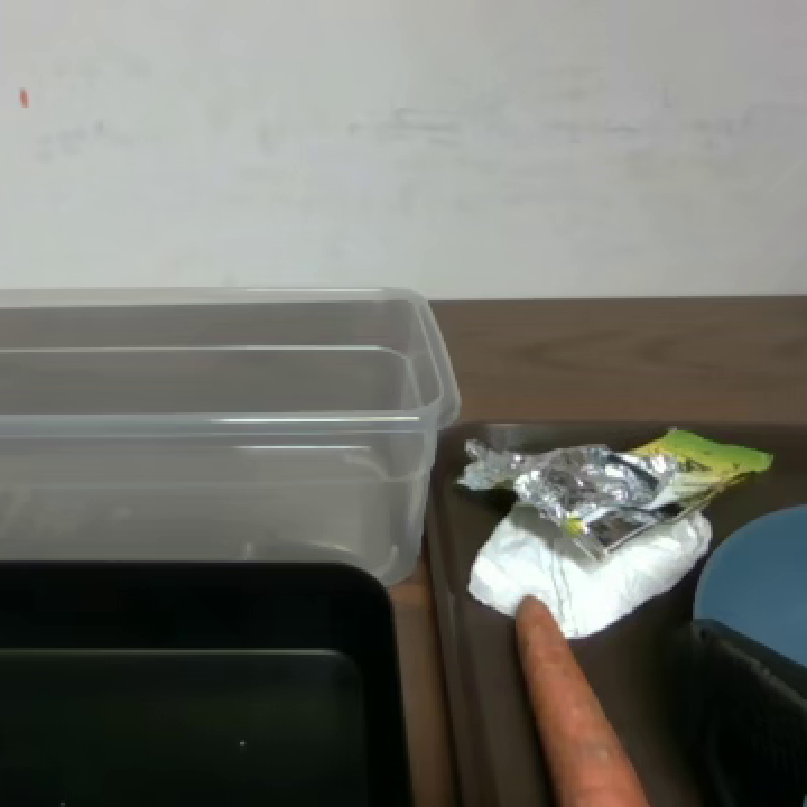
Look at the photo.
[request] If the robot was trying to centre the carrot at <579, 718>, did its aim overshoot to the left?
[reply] yes
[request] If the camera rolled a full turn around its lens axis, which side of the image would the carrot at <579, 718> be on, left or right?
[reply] right
